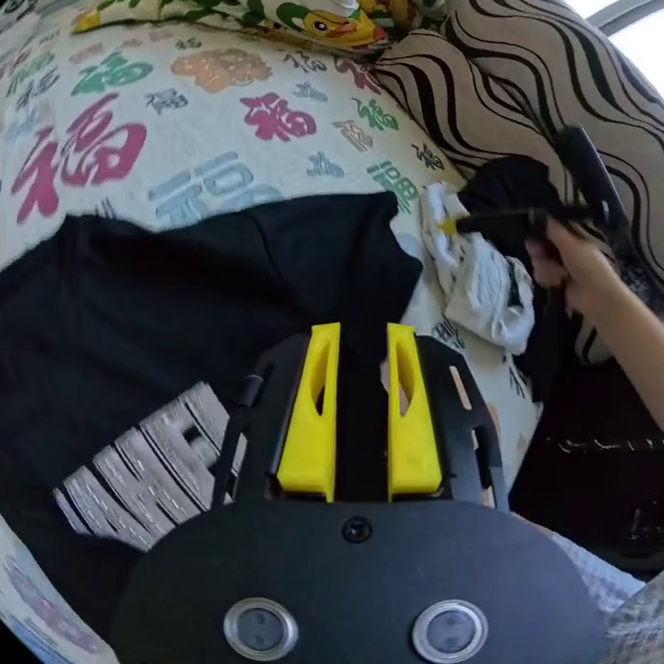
camera to pixel x=407, y=119 distance pls
Use mm. Tell me briefly. Answer: The distance between the lens and pixel x=407, y=119 is 639 mm.
Camera distance of pixel x=204, y=134? Use mm. Tell me briefly. Answer: Pixel x=204, y=134 appears at a camera distance of 367 mm.
Is the gap between the camera and pixel x=236, y=139 smaller than 800 mm? (yes/no) Answer: Yes.
What's the distance to pixel x=169, y=351 from the camera position? Use mm. Tell me briefly. Answer: The camera sees pixel x=169, y=351 at a depth of 300 mm.
From this vantage point, how far off is pixel x=547, y=342? Use mm. Tell me briefly. Answer: The distance from the camera to pixel x=547, y=342 is 619 mm.
Find the depth of pixel x=384, y=304. Use mm. Tell me briefly. Answer: Relative to the camera, pixel x=384, y=304 sits at a depth of 432 mm.
